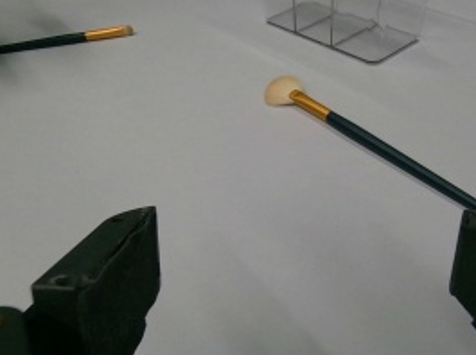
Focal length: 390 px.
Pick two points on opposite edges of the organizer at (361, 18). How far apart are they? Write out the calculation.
True size ≈ 12.5 cm
Edges: (272, 23), (421, 23)
Size in the image = 421 − 272 = 149 px
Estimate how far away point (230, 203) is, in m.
0.204
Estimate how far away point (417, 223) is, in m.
0.183
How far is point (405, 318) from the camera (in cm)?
15.2
